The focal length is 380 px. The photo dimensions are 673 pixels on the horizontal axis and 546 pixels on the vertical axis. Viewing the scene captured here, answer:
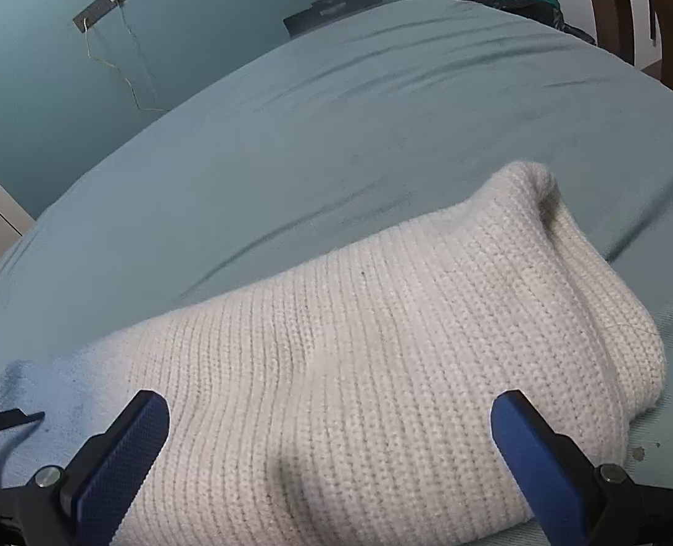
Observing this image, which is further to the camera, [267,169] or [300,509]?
[267,169]

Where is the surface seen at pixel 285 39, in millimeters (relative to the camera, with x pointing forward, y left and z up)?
(1377, 209, 994)

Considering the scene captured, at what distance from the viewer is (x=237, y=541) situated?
0.118 meters

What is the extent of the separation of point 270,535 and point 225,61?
5.440 feet

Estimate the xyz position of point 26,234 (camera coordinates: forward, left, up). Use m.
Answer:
(0.740, 0.808, 0.109)

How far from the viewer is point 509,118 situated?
11.36 inches

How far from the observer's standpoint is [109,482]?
68mm

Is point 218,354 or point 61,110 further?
point 61,110

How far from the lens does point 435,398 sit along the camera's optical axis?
4.99 inches

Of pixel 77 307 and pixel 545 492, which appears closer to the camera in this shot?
pixel 545 492

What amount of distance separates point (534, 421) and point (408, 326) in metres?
0.074

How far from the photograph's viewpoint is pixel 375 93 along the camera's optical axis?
1.308 feet

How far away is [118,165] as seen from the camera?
64.8 centimetres

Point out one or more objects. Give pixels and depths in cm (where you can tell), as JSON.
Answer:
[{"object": "bed", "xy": [329, 126], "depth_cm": 38.1}, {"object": "white knit garment", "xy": [379, 378]}]

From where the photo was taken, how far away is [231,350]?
17.9cm

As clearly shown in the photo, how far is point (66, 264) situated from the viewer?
1.554 feet

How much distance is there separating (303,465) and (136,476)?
0.061 m
